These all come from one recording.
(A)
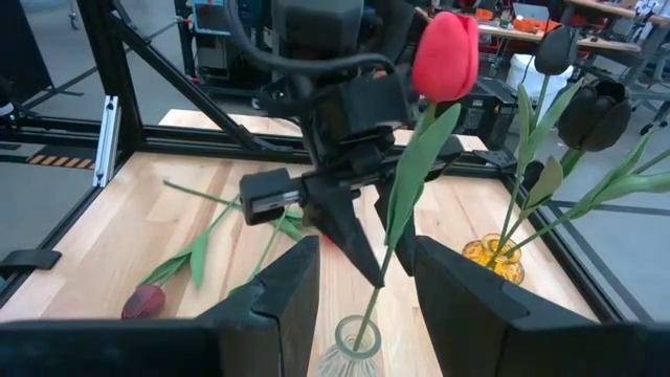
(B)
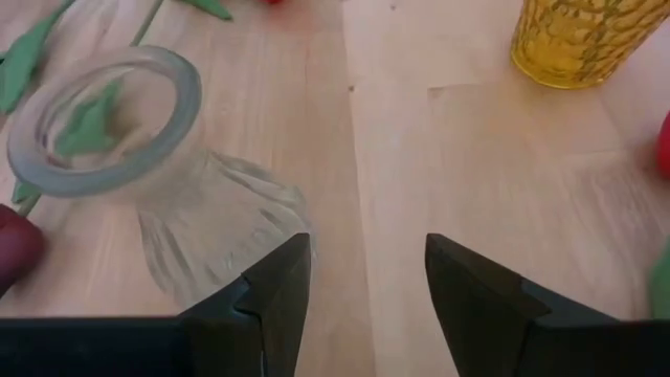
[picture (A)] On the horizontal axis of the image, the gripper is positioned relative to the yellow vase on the left.
